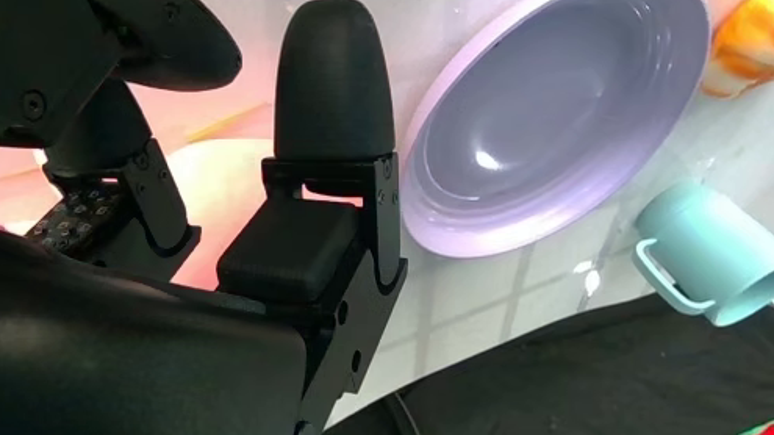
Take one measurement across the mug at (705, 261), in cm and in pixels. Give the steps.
Real size ≈ 9.0 cm
Opposite edges: (671, 306), (745, 211)
Size in pixels = sqrt((745 - 671)^2 + (306 - 211)^2) = 120 px
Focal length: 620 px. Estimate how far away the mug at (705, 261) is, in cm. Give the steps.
Depth = focal length * real size / size in pixels = 620 * 9.0 / 120 = 46.5 cm
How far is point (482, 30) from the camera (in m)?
0.30
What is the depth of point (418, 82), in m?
0.32
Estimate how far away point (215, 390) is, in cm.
7.7
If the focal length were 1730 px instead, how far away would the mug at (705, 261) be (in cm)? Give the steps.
Depth = focal length * real size / size in pixels = 1730 * 9.0 / 120 = 129.8 cm
